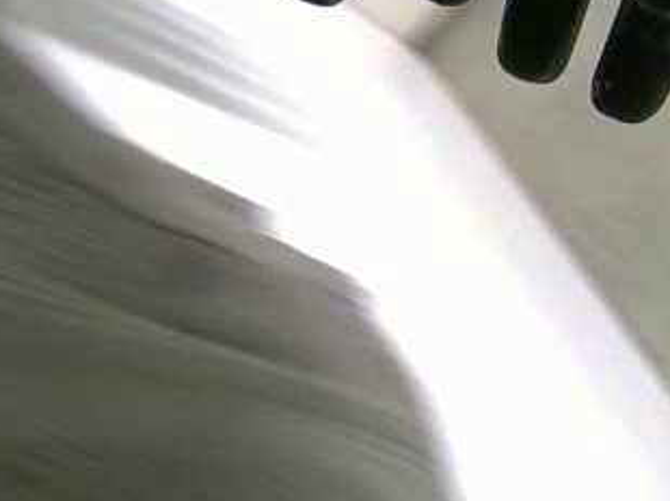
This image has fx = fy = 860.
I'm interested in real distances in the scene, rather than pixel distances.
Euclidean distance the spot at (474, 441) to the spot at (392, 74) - 44.1 cm
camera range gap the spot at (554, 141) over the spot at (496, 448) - 39.0 cm
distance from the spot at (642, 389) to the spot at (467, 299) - 19.2 cm
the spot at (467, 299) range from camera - 49.3 cm
